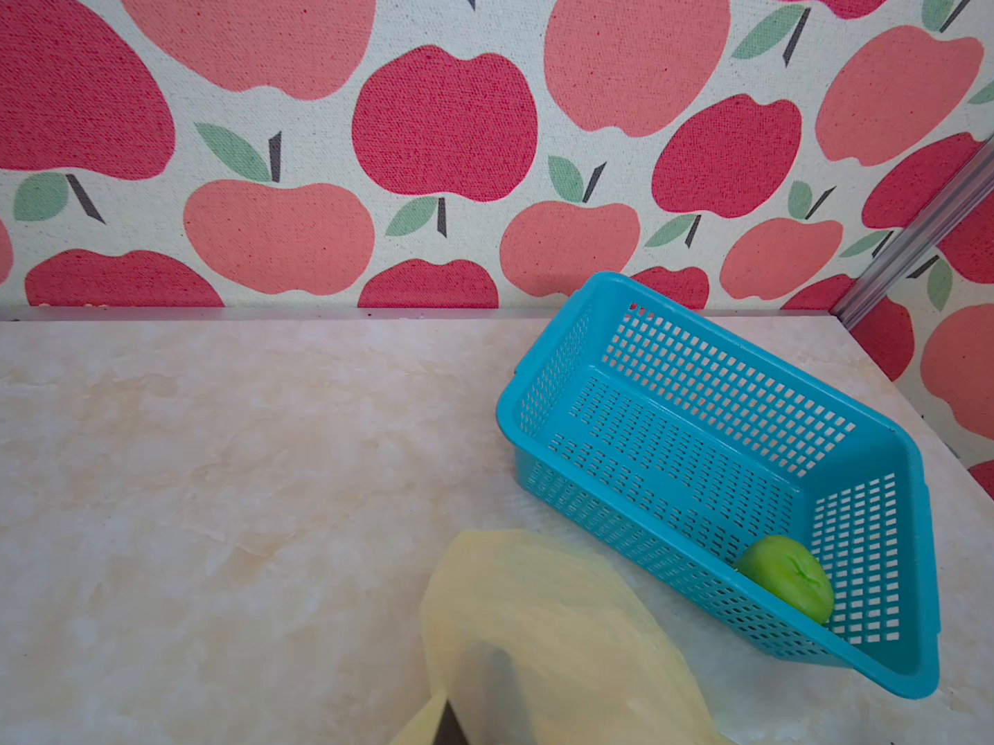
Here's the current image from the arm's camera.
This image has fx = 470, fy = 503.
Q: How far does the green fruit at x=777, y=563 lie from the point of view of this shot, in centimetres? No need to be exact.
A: 38 centimetres
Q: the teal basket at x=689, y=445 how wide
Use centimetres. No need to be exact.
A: 25 centimetres
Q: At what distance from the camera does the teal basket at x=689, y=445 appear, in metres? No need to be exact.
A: 0.53 metres
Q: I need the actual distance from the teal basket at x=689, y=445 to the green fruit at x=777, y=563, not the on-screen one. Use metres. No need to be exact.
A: 0.17 metres
